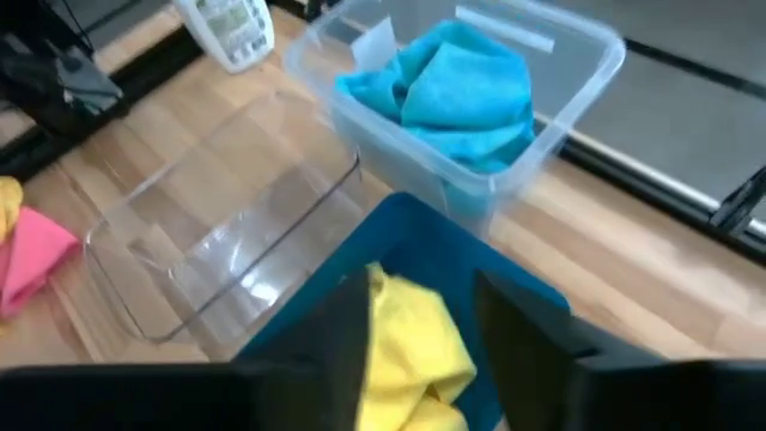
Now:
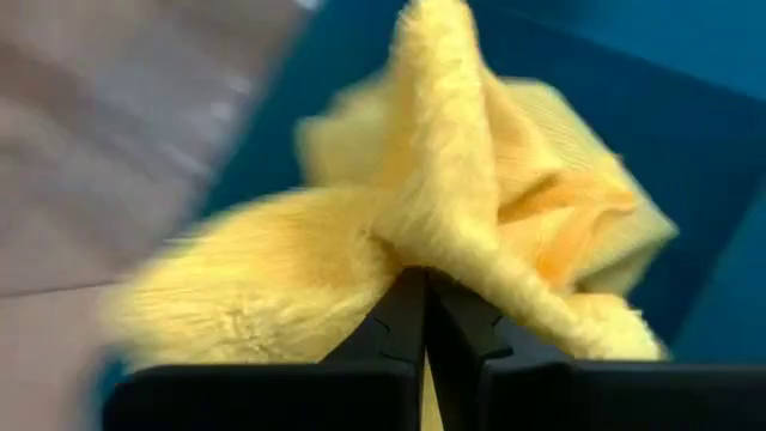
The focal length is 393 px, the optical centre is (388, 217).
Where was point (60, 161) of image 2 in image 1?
[164, 265]
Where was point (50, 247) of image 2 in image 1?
[144, 317]
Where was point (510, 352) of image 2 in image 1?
on the gripper
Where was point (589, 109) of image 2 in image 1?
[456, 306]
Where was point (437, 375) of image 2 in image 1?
on the gripper
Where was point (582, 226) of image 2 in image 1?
[419, 361]
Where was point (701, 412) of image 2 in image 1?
on the gripper
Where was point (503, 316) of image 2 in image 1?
on the gripper
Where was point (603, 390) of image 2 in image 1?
on the gripper
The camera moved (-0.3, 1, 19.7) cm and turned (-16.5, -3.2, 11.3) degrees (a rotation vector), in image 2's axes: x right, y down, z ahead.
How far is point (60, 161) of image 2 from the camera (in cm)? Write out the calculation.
In image 1: (164, 265)
Lens distortion: small
With the camera's turn undone = (164, 265) rotated by (16.5, 3.2, -11.3) degrees = (196, 192)
Disparity in x = 196 - 60 = 136 px
Pixels from centre = 196 - 388 = -192 px
Depth = (focal length × move right - pixels from centre × move ahead) / disparity = (393 × (-0.3) - (-192) × 19.7) / 136 = (-117.9 - (-3782.4)) / 136 = 3664.5 / 136 = 26.9 cm
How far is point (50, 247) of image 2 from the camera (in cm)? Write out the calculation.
In image 1: (144, 317)
Lens distortion: small
With the camera's turn undone = (144, 317) rotated by (16.5, 3.2, -11.3) degrees = (195, 241)
Disparity in x = 195 - 50 = 145 px
Pixels from centre = 195 - 388 = -193 px
Depth = (focal length × move right - pixels from centre × move ahead) / disparity = (393 × (-0.3) - (-193) × 19.7) / 145 = (-117.9 - (-3802.1)) / 145 = 3684.2 / 145 = 25.4 cm
